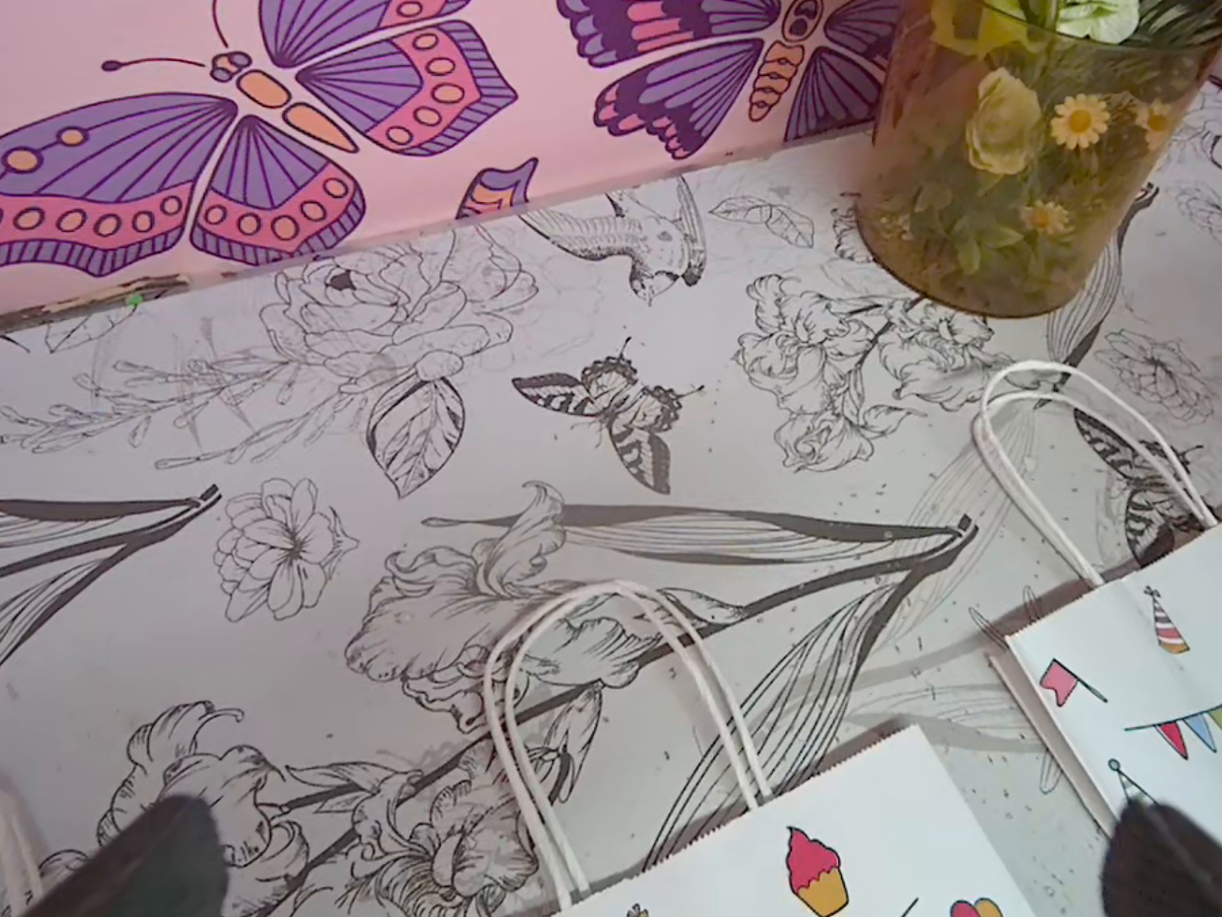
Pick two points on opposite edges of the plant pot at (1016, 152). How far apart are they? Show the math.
Actual span ~ 14.4 cm
Edges: (886, 83), (1163, 150)
Span in the image = sqrt((1163 - 886)**2 + (150 - 83)**2) = 285 px
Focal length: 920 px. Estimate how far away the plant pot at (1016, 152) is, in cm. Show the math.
Distance from the camera = focal length * actual span / span in the image = 920 * 14.4 / 285 = 46.5 cm
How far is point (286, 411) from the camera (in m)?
0.432
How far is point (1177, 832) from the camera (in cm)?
8.8
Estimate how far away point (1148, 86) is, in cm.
43.5
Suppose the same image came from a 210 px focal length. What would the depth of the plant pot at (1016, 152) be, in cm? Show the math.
Distance from the camera = focal length * actual span / span in the image = 210 * 14.4 / 285 = 10.6 cm
